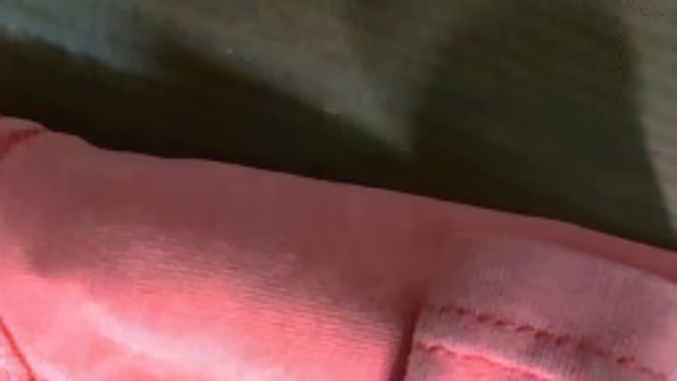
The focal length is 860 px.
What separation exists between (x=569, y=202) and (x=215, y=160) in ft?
0.211

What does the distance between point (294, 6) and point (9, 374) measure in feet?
0.251

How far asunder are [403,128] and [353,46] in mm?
17

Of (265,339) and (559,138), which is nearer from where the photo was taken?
(265,339)

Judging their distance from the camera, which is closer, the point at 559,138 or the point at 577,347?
the point at 577,347

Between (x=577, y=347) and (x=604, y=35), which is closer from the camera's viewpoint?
(x=577, y=347)

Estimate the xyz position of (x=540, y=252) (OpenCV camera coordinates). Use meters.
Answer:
(0.031, 0.010, 0.143)

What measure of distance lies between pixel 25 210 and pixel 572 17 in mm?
97

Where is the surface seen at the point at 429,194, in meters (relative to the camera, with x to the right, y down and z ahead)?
(0.015, 0.001, 0.159)

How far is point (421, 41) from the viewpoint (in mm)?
152

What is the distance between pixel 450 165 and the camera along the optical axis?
159 mm

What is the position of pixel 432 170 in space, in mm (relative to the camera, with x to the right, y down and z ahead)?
(16, -3, 158)

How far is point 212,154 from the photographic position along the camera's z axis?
0.150 metres

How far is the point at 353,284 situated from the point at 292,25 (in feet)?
0.148

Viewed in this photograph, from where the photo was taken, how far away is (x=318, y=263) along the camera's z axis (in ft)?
0.440

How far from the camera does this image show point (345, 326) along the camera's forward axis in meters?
0.133

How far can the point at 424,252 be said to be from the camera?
0.143 metres

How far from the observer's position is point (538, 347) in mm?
135

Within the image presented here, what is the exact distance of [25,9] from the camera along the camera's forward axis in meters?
0.138

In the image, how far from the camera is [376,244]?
0.461 ft
